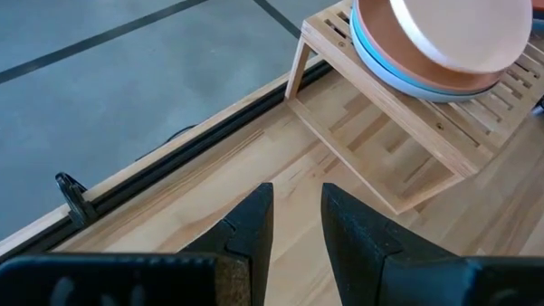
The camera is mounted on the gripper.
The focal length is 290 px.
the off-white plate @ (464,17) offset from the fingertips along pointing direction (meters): 0.211
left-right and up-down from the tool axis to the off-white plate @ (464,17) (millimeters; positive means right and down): [174, -76]
